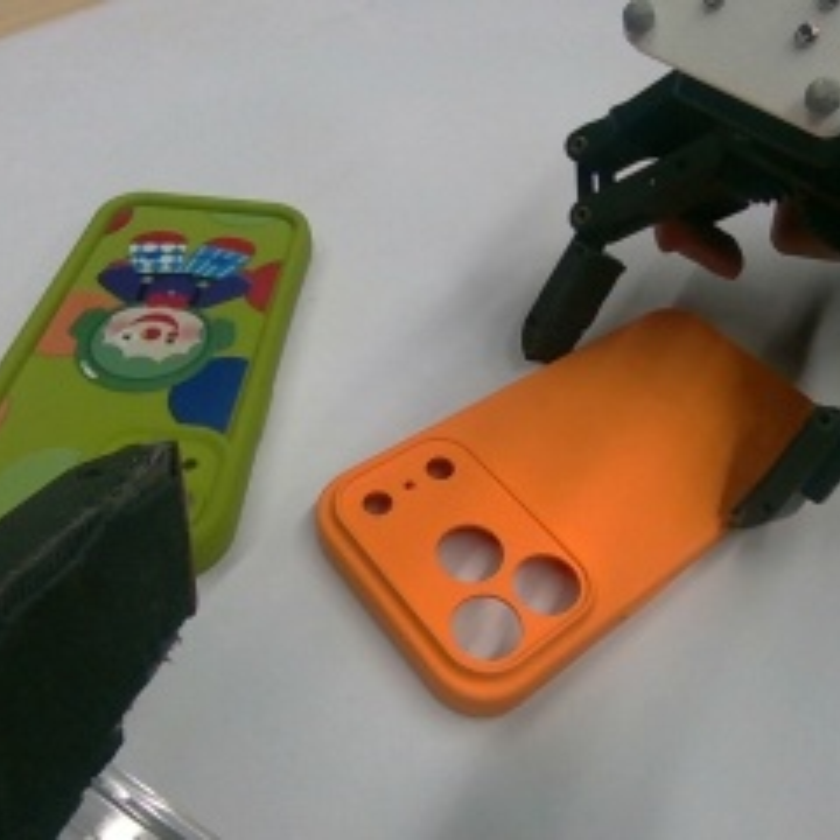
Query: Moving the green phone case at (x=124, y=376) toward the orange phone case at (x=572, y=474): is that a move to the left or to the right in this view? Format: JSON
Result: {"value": "right"}
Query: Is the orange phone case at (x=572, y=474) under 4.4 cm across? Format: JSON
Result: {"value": false}
